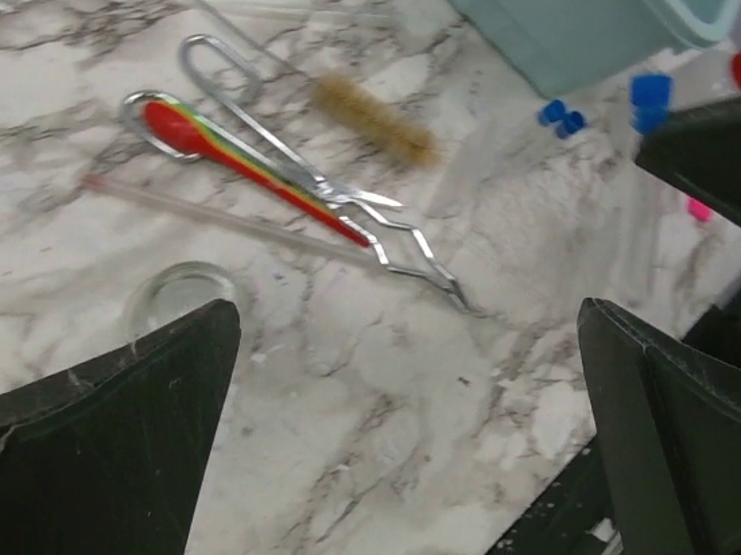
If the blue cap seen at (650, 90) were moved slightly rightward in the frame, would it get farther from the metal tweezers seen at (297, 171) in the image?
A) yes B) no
A
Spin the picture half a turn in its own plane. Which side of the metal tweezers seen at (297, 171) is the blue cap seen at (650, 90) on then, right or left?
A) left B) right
A
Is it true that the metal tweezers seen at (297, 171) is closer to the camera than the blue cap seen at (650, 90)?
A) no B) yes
A
